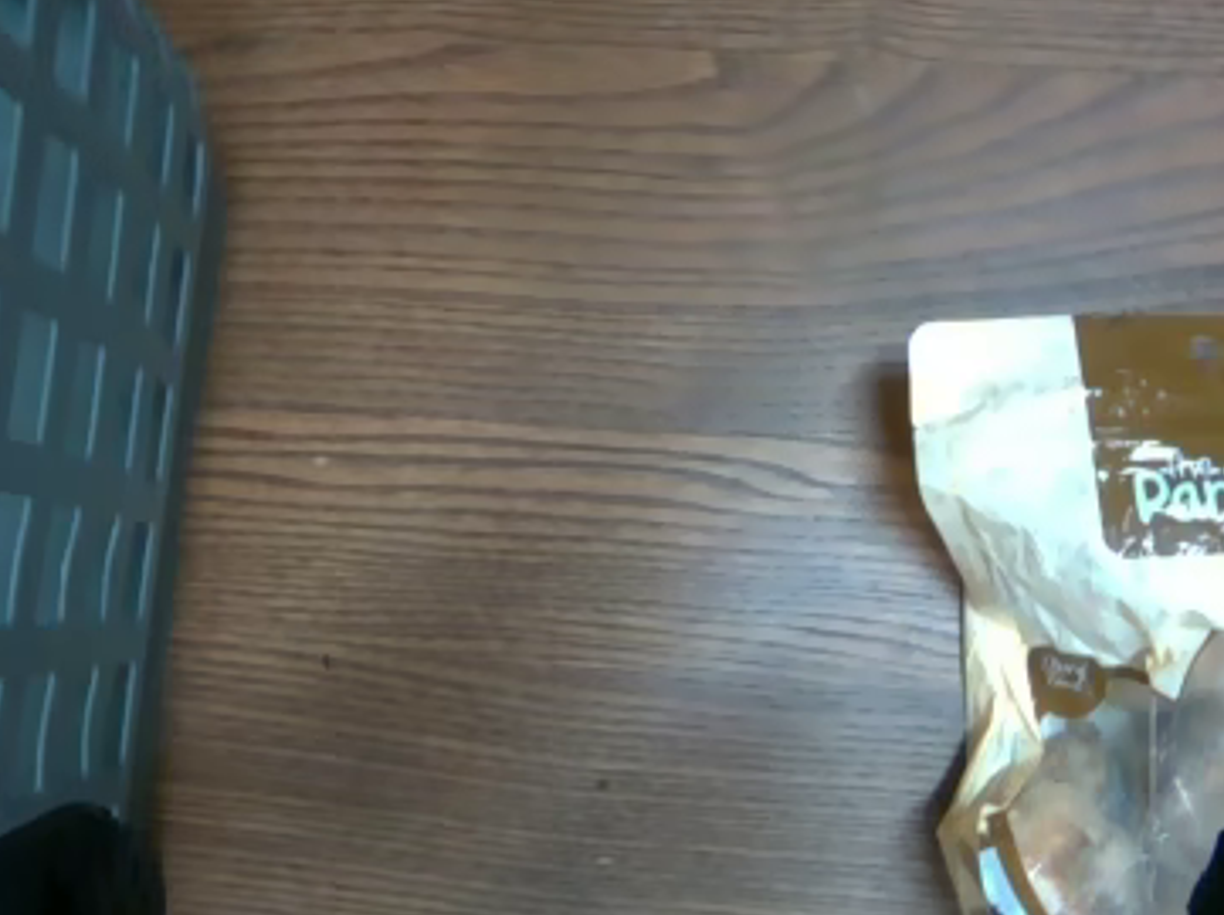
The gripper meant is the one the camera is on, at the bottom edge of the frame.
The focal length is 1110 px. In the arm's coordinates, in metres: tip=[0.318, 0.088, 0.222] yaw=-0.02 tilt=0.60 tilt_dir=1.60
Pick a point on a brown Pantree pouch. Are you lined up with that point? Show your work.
Brown Pantree pouch: pixel (1178, 462)
Spot straight below the gripper: (684, 713)
Offset right in the picture: about 0.123 m
Offset up in the picture: about 0.065 m
Picture right, in the arm's axes = (cos(yaw), sin(yaw)) = (cos(-0.02), sin(-0.02)) = (1.000, -0.020)
Picture up, in the arm's axes = (-sin(yaw), cos(yaw)) = (0.020, 1.000)
Move = offset right * picture right + offset up * picture up = 0.123 * (1.000, -0.020) + 0.065 * (0.020, 1.000) = (0.124, 0.063) m
Target = tip + move = (0.318, 0.088) + (0.124, 0.063) = (0.442, 0.151) m
Distance to move = sqrt(0.124^2 + 0.063^2) = 0.139 m
Lined up (within 0.02 m)? 0.139 >= 0.02, so no
